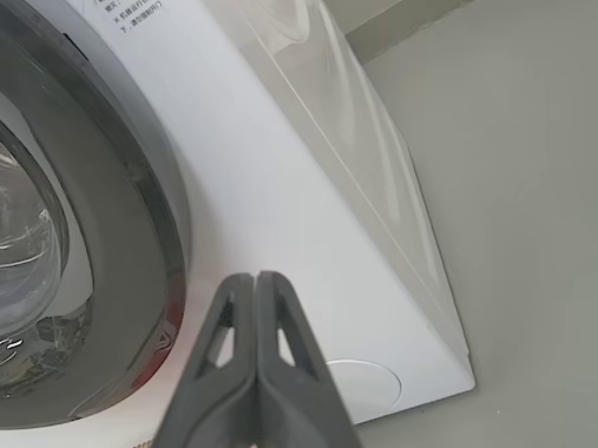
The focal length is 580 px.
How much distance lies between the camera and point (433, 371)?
0.495m

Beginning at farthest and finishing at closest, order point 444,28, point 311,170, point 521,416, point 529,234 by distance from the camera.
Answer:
point 444,28 → point 529,234 → point 521,416 → point 311,170

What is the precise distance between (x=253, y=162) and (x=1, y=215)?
21.1 cm

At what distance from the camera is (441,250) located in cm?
67.4

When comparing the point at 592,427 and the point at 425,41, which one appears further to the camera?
the point at 425,41

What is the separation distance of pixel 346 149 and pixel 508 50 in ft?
1.826

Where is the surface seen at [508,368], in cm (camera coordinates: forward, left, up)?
(53.6, -18.3, -12.7)

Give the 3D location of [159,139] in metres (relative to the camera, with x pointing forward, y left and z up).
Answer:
(0.326, 0.080, 0.049)

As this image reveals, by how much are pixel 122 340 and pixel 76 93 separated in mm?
195

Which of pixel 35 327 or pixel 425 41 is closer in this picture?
pixel 35 327

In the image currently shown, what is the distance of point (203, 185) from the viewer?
0.362m

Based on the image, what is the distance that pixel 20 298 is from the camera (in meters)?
0.438

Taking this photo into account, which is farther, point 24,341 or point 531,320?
point 531,320

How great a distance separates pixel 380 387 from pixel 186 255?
229 mm

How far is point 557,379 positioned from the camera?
1.666ft

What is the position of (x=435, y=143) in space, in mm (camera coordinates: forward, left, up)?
(809, -185, 111)

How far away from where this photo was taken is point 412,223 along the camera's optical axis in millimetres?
543

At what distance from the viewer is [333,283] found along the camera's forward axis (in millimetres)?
423

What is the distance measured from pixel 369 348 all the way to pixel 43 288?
0.258 metres

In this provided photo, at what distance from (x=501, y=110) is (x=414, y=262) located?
0.400 m

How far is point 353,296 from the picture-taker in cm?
43.2

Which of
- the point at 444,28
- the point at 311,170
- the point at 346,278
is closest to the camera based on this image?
the point at 311,170

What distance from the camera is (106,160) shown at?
0.999ft
